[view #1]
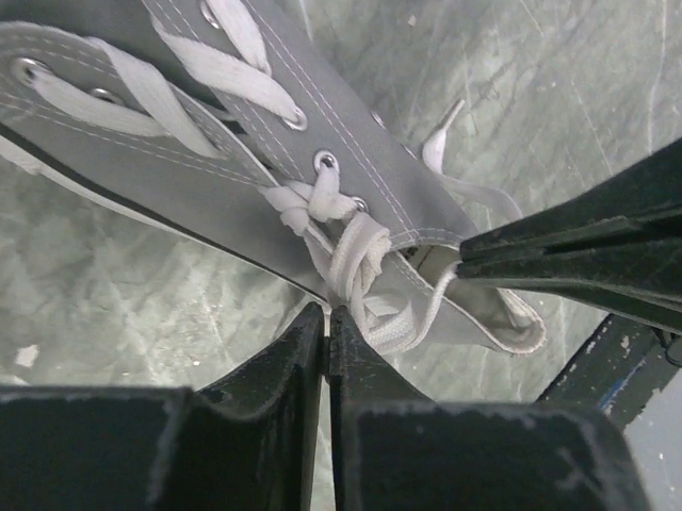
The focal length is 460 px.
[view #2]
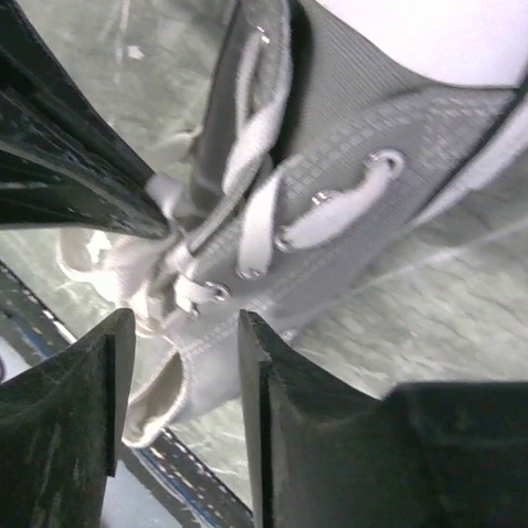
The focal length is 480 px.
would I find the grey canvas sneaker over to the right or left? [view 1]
left
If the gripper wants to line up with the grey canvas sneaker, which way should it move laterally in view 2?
right
